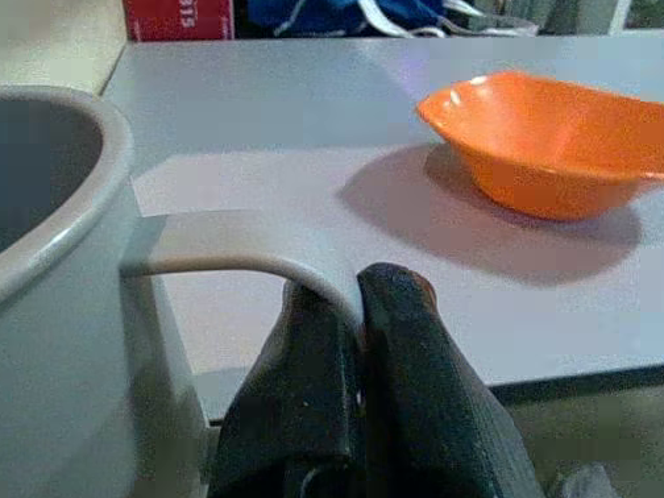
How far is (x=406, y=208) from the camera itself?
1.194 ft

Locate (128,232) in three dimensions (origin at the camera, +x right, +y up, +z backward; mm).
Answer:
(-32, 3, -83)

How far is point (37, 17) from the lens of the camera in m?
0.384

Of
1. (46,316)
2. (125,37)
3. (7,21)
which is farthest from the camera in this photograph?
(125,37)

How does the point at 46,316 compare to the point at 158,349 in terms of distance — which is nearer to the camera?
the point at 46,316

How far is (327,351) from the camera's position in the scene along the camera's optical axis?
69mm

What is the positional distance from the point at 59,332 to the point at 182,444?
0.162ft

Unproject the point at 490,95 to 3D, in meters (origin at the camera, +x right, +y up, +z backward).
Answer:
(0.121, 0.117, -0.413)

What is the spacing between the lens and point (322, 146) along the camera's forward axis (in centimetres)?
44.7

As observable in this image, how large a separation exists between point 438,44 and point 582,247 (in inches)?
22.69

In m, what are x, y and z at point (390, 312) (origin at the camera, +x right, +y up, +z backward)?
(0.008, -0.009, -0.077)

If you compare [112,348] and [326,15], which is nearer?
[112,348]

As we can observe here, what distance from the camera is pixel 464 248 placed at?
0.326m

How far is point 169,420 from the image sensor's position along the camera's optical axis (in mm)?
103

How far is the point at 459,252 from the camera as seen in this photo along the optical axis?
32.1 cm

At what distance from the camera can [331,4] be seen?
863 mm

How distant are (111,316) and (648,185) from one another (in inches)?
11.48

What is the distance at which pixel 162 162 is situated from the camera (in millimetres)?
413

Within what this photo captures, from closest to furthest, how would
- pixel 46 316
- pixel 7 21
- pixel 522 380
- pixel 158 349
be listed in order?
pixel 46 316 < pixel 158 349 < pixel 522 380 < pixel 7 21

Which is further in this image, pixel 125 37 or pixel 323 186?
pixel 125 37

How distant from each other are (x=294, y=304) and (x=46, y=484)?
4.4 cm

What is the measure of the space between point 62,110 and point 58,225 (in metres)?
0.043
